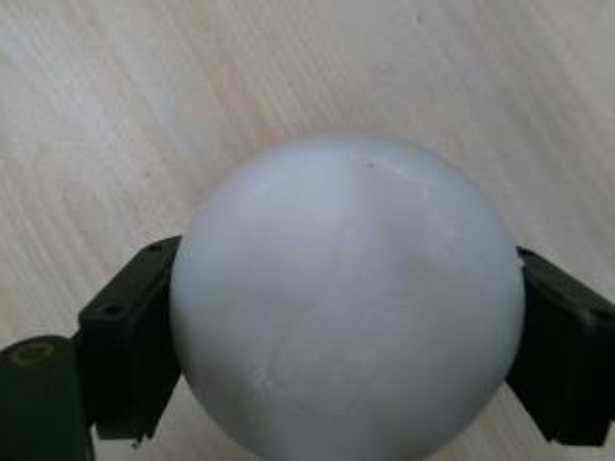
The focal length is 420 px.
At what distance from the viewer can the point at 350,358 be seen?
0.067 meters

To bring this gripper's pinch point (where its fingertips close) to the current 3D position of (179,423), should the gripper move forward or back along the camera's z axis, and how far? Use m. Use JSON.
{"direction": "forward", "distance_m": 0.019}

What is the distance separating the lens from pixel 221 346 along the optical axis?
0.069 meters

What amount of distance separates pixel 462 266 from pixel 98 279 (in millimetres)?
107

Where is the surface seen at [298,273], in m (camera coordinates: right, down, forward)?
(-0.001, 0.007, 0.066)

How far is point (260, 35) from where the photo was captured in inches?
4.80

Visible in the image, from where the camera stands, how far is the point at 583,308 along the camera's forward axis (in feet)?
0.226

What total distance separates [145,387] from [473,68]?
12.0 cm

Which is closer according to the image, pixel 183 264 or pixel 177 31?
pixel 183 264

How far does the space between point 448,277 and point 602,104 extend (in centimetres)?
9.9

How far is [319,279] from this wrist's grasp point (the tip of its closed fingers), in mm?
47

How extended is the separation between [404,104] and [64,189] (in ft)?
0.348

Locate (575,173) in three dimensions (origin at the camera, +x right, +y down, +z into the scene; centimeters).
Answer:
(8.1, -1.7, 12.8)

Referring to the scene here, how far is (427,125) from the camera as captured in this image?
0.126m

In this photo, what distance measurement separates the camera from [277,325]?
6.7 centimetres

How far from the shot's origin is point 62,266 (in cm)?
12.6

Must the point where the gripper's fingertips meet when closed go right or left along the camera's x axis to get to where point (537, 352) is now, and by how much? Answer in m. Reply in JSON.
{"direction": "right", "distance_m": 0.037}

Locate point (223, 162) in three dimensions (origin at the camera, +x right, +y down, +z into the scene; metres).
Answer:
(-0.025, -0.020, 0.125)

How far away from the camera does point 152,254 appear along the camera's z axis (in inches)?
3.35

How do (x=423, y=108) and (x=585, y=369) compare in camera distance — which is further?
(x=423, y=108)

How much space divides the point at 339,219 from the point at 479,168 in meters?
0.079

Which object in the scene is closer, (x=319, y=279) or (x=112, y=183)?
(x=319, y=279)

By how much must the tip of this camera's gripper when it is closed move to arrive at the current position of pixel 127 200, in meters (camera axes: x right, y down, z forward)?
(-0.059, -0.018, 0.012)

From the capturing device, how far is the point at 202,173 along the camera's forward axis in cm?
12.5

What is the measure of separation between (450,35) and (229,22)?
0.065 m
